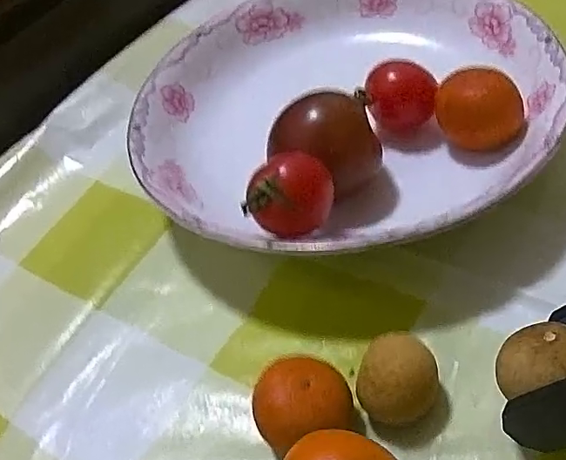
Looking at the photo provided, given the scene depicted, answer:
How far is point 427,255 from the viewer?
0.747 ft

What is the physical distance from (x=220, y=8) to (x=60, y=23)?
9.2cm

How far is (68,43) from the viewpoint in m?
0.337

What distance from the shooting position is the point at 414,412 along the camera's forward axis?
0.178m

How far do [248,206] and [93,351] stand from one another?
8.3 centimetres

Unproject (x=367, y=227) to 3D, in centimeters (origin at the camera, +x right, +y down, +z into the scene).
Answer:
(3.0, -0.1, 23.2)

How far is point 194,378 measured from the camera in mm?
215

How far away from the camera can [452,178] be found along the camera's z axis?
0.241m

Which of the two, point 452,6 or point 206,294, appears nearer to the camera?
point 206,294

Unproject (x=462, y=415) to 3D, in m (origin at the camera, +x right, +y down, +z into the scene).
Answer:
(0.054, 0.055, 0.185)

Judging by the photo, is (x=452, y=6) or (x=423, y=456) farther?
(x=452, y=6)

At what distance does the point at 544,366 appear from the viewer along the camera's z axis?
150 mm

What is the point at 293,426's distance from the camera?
174 mm

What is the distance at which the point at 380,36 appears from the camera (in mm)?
307

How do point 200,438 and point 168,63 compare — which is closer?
point 200,438

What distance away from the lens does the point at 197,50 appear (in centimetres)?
30.0

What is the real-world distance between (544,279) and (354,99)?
0.094 meters

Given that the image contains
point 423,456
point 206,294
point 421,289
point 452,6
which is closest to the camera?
point 423,456

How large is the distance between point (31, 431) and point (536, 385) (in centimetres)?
17.0

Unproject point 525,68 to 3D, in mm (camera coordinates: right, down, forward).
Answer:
(100, -71, 255)

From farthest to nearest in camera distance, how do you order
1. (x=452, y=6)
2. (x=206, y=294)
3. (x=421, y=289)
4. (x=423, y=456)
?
(x=452, y=6), (x=206, y=294), (x=421, y=289), (x=423, y=456)

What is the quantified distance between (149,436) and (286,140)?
4.32 inches

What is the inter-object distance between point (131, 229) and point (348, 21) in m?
0.147
